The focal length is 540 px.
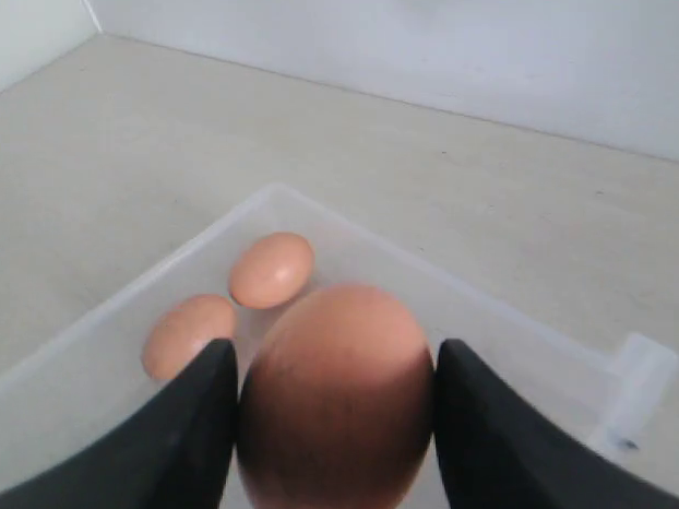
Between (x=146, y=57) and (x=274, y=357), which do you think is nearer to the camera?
(x=274, y=357)

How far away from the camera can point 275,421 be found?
0.099 meters

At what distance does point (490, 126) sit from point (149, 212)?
294 mm

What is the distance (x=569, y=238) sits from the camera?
1.151ft

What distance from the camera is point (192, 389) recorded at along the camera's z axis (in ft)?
0.305

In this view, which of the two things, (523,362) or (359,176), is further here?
(359,176)

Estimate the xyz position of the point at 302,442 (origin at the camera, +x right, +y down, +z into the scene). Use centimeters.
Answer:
(-0.6, 3.3, 9.5)

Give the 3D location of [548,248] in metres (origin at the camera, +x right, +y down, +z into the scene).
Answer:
(0.135, -0.004, 0.348)

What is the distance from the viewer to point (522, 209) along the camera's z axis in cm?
37.5

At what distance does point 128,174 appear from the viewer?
0.494m

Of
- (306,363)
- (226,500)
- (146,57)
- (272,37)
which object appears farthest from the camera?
(146,57)

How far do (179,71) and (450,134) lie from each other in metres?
0.347

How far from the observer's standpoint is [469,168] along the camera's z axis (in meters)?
0.414

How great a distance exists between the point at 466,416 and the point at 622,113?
35.1 centimetres

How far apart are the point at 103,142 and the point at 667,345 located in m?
0.509

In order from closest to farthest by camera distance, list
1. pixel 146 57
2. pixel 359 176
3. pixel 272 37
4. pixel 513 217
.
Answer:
pixel 513 217 < pixel 359 176 < pixel 272 37 < pixel 146 57

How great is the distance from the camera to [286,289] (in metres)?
0.325

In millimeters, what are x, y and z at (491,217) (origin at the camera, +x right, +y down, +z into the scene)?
(106, -26, 375)

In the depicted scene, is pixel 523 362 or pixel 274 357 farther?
pixel 523 362

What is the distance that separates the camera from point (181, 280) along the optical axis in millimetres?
386

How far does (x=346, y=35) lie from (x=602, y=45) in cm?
21.5

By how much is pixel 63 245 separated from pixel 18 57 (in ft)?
1.216

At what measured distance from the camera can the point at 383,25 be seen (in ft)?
1.453
